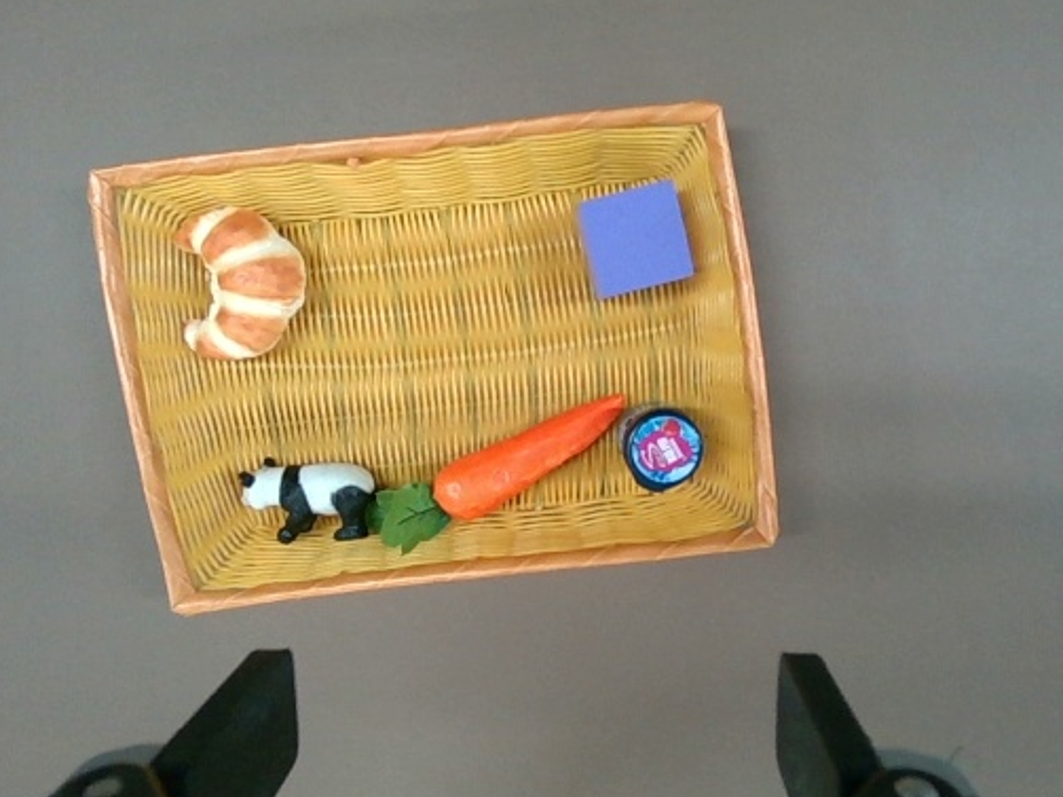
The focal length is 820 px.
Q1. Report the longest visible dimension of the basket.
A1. around 39.4 cm

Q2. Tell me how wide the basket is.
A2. Maybe 27.7 cm.

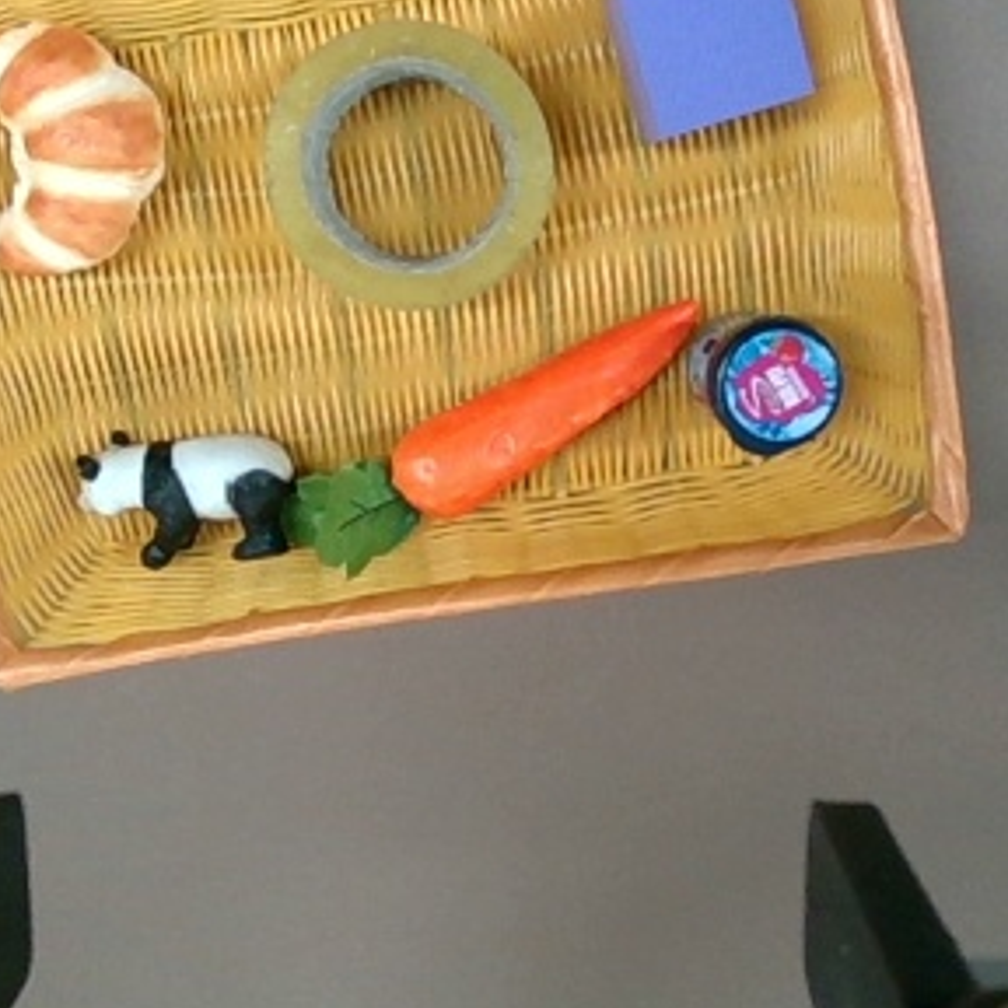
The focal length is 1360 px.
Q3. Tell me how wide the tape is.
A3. Maybe 10.9 cm.

